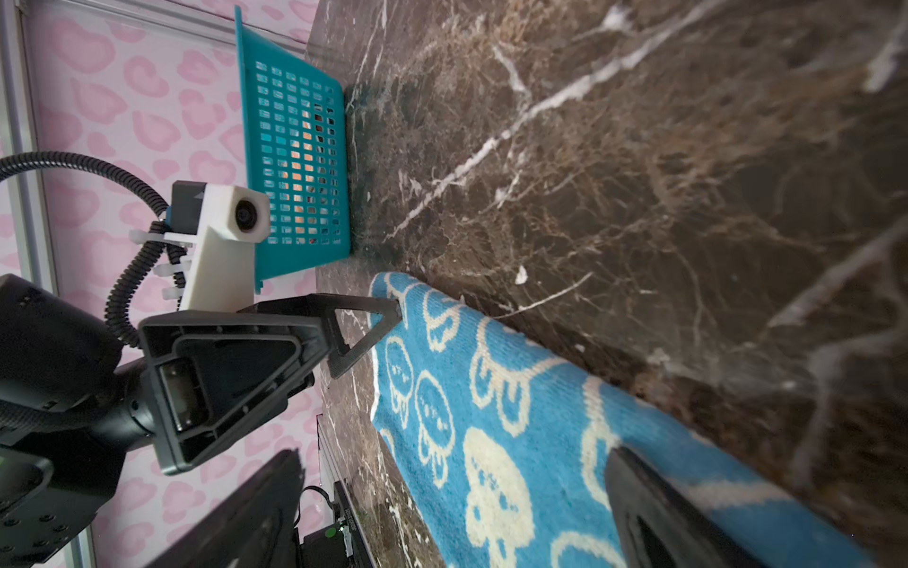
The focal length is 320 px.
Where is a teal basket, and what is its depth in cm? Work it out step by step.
Pixel: (291, 97)
Edges: (245, 146), (345, 139)
Apparent size = √((345 − 245)² + (146 − 139)²) = 100 px
Real size ≈ 10.6 cm
Depth = focal length × real size ÷ apparent size = 320 × 10.6 ÷ 100 = 33.9 cm
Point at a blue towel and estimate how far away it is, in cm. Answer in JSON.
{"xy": [499, 427], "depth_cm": 14.3}
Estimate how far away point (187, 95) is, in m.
0.571
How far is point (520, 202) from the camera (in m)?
0.143
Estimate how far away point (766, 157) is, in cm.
7.4
